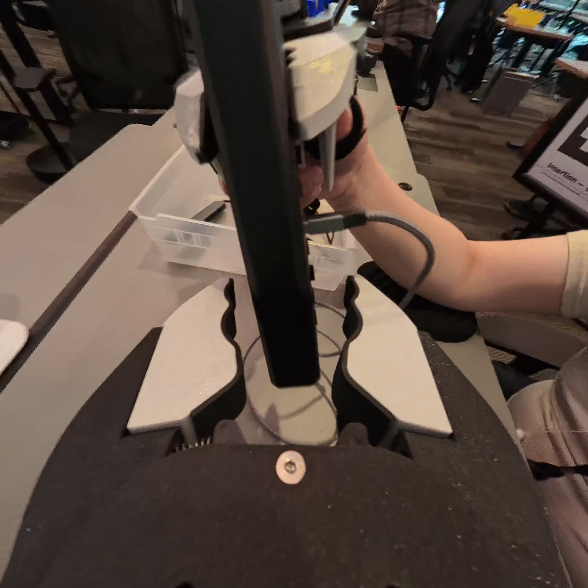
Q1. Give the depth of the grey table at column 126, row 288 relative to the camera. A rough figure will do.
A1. 14in

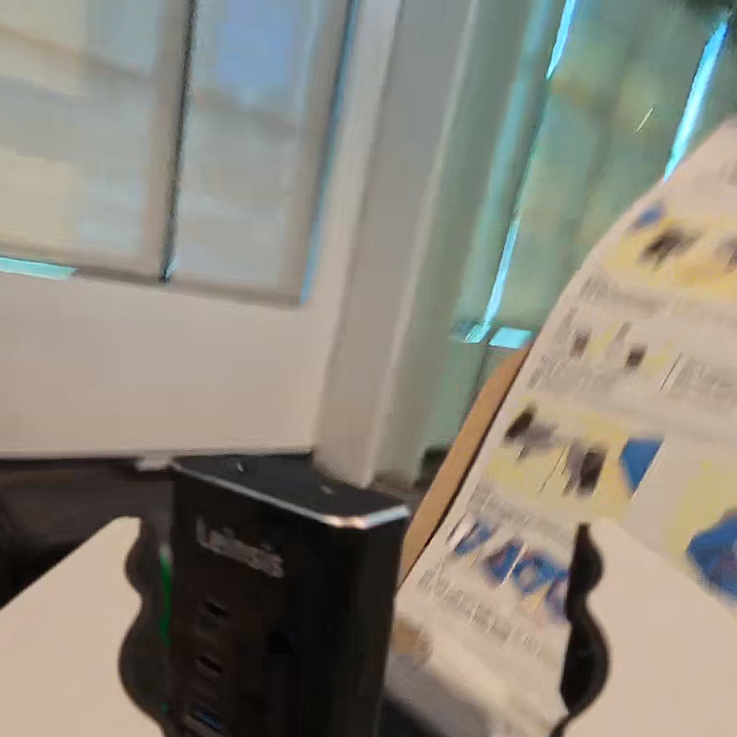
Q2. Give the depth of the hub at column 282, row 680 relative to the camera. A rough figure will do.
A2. 6in

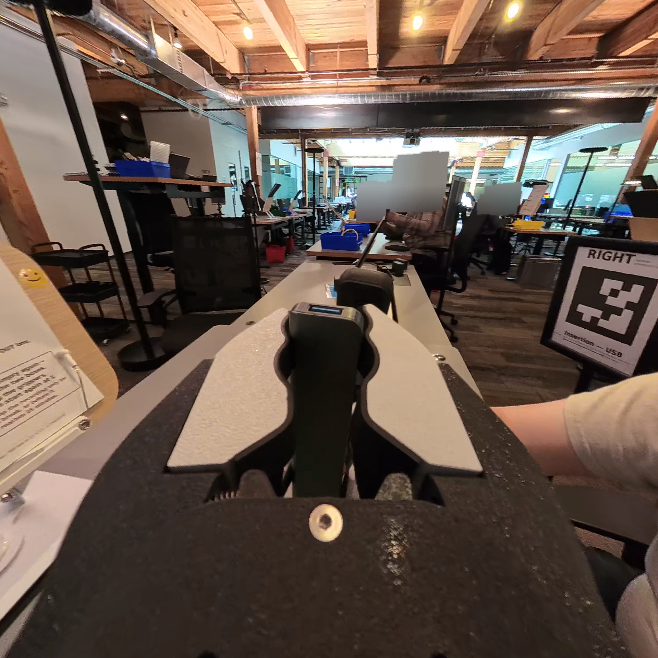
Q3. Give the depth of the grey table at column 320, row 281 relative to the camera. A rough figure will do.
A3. 60in

